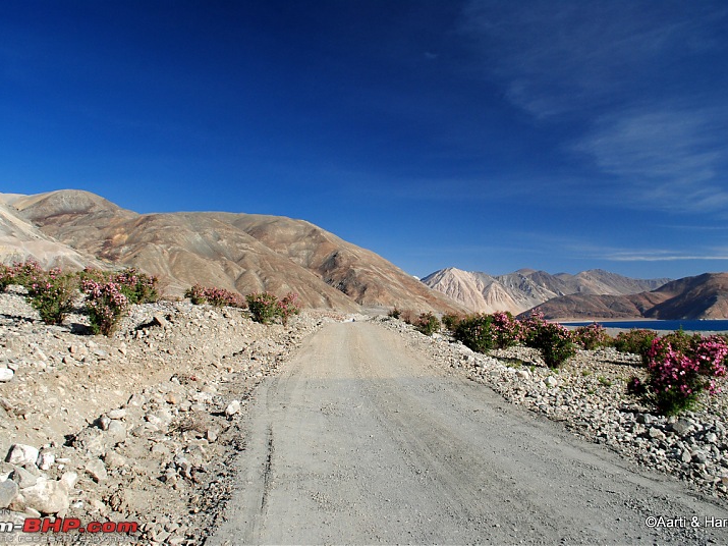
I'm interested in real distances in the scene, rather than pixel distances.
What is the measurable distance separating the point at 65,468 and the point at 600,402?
11.1m

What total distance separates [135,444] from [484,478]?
18.1ft

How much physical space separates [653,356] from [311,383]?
920 cm

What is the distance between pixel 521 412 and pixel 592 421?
1.39 metres

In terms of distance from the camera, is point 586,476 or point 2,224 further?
point 2,224

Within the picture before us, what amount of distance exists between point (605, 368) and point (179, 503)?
22944 mm

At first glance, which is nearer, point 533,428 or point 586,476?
point 586,476

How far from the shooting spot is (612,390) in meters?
13.8

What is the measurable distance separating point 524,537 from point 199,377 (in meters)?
9.24

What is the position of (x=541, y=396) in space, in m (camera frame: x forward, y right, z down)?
(10.31, 4.50, 3.16)

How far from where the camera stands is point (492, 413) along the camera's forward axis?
9.01 meters

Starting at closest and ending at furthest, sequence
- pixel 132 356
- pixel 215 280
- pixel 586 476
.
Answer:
pixel 586 476 < pixel 132 356 < pixel 215 280

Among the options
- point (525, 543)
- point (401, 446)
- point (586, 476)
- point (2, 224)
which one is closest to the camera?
point (525, 543)

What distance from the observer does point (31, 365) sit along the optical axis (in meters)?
7.36

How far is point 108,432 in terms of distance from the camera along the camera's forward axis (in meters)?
6.44

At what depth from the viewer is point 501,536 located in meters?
4.43

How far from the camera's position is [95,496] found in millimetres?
4845

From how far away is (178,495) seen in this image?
5.23 meters

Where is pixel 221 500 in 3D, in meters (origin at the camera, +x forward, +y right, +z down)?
(5.07, -1.82, 2.91)

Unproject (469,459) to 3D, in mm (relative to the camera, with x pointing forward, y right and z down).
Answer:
(6442, 1687, 2994)

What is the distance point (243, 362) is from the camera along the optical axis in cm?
1428

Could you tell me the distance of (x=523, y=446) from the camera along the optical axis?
7008 millimetres
